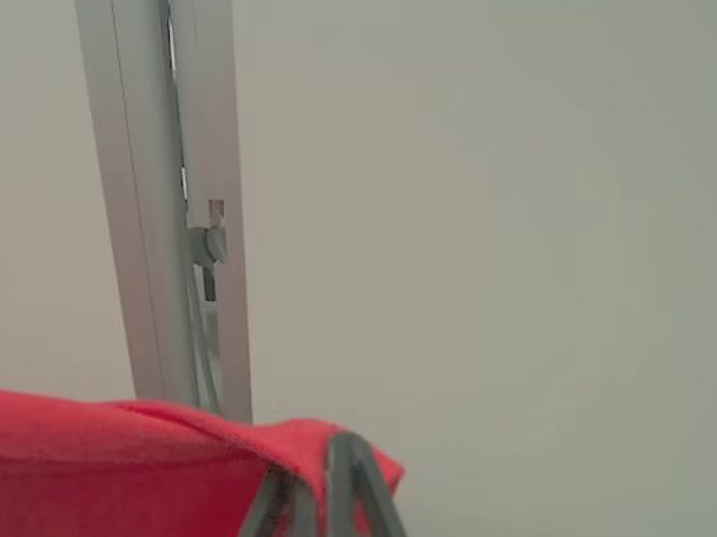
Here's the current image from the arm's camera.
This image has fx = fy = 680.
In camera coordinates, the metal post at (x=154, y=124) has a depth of 0.366m.
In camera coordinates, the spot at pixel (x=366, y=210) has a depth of 0.370m.
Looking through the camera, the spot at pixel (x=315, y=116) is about 0.358m away.
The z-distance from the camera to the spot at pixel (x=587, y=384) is 0.384m.
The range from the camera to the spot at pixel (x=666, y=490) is 0.399m.
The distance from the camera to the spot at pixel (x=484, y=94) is 0.347m.
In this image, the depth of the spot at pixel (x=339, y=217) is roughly 0.372m.
